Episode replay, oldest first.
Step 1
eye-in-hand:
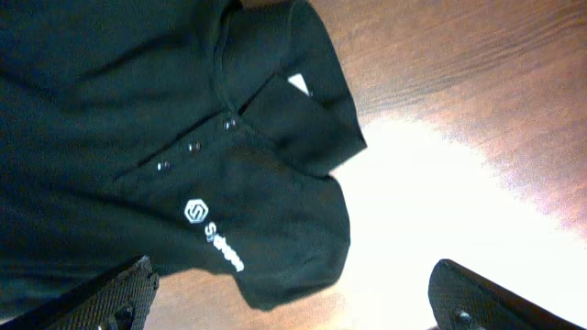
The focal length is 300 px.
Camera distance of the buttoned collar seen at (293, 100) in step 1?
~30.2 cm
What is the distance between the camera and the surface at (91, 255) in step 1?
~32.0 cm
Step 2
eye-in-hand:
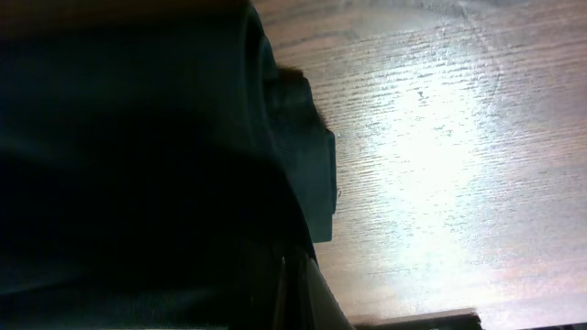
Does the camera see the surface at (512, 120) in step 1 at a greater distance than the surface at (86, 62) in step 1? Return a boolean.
True
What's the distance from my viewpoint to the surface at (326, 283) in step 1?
~36.8 cm
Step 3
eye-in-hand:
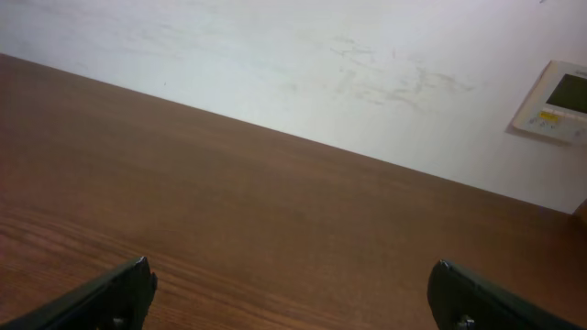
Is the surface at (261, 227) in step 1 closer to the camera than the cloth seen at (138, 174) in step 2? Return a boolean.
False
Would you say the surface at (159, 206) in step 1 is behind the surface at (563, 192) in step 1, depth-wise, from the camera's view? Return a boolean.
False
